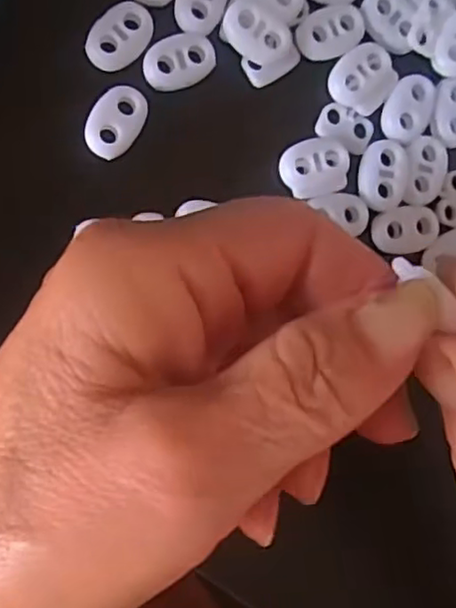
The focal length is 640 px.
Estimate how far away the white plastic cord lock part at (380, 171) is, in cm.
20.7
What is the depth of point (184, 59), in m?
0.195
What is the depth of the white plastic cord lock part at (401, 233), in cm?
20.8
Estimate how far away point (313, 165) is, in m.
0.201
